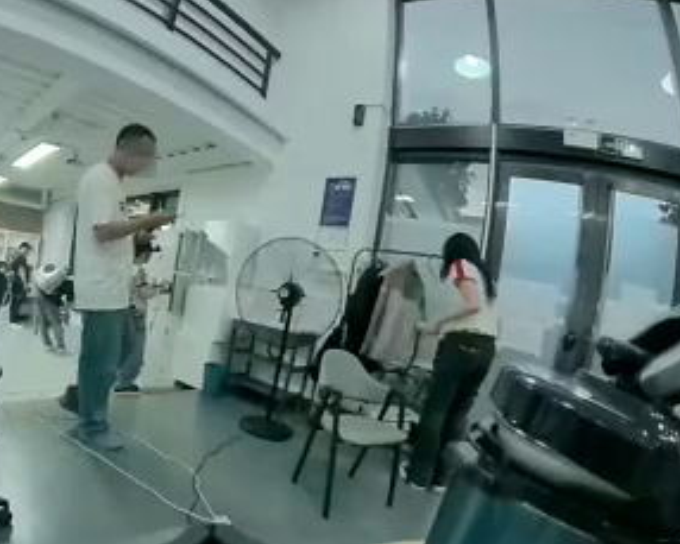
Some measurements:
Given 700 centimetres, is the spot at (x=319, y=359) nearer the camera than that?
A. No
B. Yes
Answer:
B
Given 120 centimetres, is the spot at (x=426, y=483) nearer the camera than that?
A. Yes
B. No
Answer:
B
Given 280 centimetres, is the spot at (x=303, y=74) nearer the camera than that?
A. No
B. Yes
Answer:
A
Given 160 centimetres, is the spot at (x=265, y=274) nearer the camera than that?
A. No
B. Yes
Answer:
A
Given 500 centimetres, is the spot at (x=224, y=81) nearer the camera than that?
A. No
B. Yes
Answer:
B
